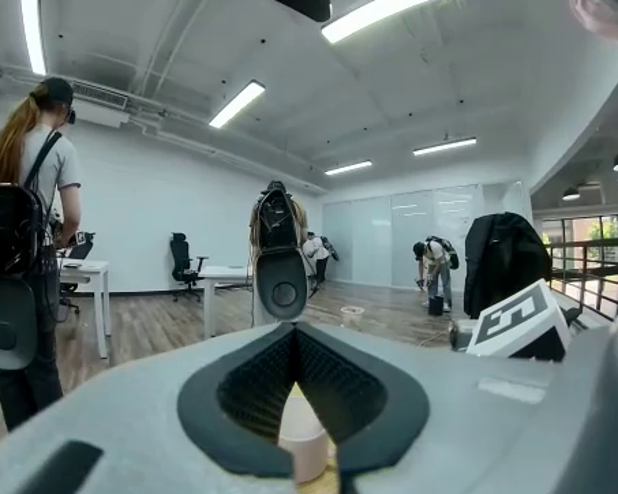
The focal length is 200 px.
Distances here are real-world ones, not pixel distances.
distance from the spot at <131, 228> to the spot at <339, 165> is roughly 4.84 metres
In camera coordinates, the spot at <202, 209> has a depth of 3.45 metres.
The spot at <339, 165> and the spot at <131, 228> differ in depth, and the closer of them is the spot at <131, 228>.
The spot at <190, 112> is at a depth of 2.79 metres.
The actual distance between the spot at <178, 59> and the spot at <178, 168> is close to 1.85 metres.
Of the spot at <153, 148> and the spot at <178, 59>, nearest the camera position is the spot at <178, 59>.
